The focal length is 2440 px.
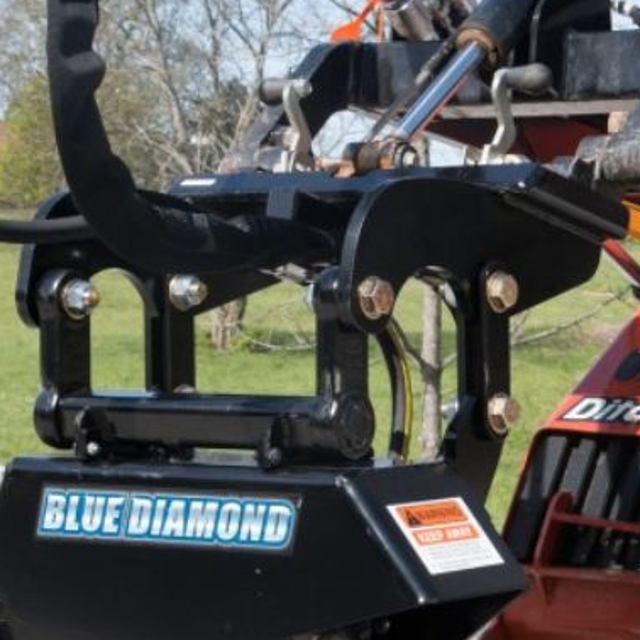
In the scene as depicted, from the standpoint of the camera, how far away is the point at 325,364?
5.74 metres

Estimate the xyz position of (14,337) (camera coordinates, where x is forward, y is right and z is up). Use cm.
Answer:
(3872, -481, -28)

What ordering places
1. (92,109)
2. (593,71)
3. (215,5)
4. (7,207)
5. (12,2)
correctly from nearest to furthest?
(92,109)
(593,71)
(215,5)
(12,2)
(7,207)

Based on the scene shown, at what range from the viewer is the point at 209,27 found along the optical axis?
2694 centimetres

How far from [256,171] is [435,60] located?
601mm

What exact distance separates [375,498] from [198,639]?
1.89ft

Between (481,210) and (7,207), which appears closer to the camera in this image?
(481,210)

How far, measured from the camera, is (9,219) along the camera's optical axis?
19.6 ft

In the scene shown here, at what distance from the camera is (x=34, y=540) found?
6180mm

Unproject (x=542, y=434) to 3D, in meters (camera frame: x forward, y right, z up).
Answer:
(7.85, 0.72, -0.37)

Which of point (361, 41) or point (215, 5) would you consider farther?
point (215, 5)

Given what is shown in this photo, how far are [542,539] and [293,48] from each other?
50.0ft

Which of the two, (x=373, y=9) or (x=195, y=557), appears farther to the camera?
(x=373, y=9)

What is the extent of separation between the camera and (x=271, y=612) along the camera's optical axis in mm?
5687

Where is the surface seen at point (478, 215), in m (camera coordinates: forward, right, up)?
(6.04, 0.39, 0.26)

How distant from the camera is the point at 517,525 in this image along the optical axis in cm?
779

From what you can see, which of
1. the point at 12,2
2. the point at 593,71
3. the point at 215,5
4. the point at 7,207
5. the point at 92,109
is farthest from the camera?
the point at 7,207

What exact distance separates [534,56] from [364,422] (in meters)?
1.31

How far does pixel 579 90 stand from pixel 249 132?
1.08 m

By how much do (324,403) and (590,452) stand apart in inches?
87.7

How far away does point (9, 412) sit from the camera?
2846 centimetres

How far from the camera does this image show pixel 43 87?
36.9 meters

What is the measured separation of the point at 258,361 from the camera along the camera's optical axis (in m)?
31.8
